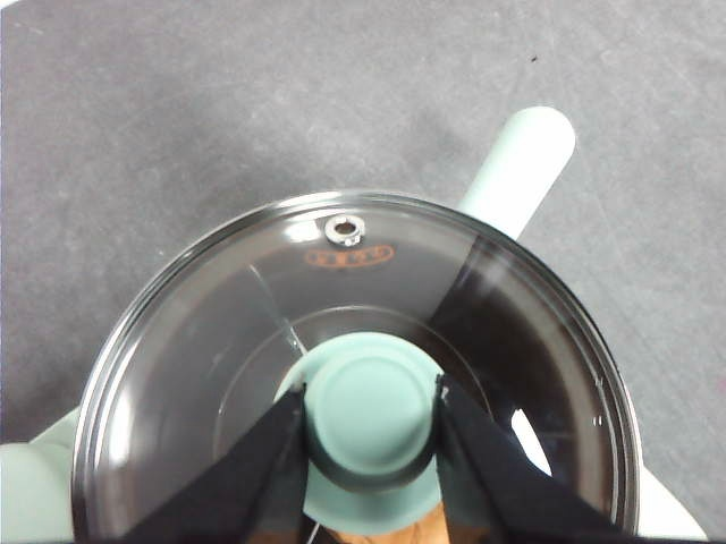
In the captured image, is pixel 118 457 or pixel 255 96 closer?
pixel 118 457

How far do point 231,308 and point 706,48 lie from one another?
431 millimetres

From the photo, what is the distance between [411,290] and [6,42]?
15.13 inches

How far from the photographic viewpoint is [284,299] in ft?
0.59

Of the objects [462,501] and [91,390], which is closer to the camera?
[462,501]

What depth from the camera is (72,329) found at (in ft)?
0.99

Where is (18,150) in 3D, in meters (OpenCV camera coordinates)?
(-0.234, -0.082, 0.343)

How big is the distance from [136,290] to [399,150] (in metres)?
0.19

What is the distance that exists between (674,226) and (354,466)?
0.33 meters

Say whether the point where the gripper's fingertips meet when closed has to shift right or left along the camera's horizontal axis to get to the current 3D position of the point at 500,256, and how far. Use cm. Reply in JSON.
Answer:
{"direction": "right", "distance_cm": 4.2}

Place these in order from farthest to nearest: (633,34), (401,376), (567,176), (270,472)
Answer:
(633,34) → (567,176) → (401,376) → (270,472)

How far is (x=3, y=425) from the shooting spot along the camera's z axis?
28.0 cm

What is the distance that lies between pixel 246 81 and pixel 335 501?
1.081ft

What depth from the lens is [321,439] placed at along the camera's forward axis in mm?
105

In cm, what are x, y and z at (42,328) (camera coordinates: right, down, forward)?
(-19.1, 3.2, 30.0)

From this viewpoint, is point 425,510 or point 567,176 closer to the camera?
point 425,510

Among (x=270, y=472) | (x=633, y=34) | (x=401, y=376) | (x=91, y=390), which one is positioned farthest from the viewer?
(x=633, y=34)

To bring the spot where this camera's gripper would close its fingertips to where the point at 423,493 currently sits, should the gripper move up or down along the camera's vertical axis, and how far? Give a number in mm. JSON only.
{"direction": "down", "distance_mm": 21}

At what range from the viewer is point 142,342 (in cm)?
15.5

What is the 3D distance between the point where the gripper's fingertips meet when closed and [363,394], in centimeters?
1.6

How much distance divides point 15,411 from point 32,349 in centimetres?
3.5

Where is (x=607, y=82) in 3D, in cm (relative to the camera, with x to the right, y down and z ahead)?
(17.6, -14.3, 38.7)

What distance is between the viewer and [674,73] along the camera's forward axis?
0.39 meters

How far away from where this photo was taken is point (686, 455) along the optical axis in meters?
0.29

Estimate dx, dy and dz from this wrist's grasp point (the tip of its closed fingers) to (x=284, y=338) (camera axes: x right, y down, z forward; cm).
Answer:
(-3.2, -0.6, 6.1)

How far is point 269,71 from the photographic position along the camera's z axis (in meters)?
0.38

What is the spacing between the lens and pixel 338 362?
4.36 inches
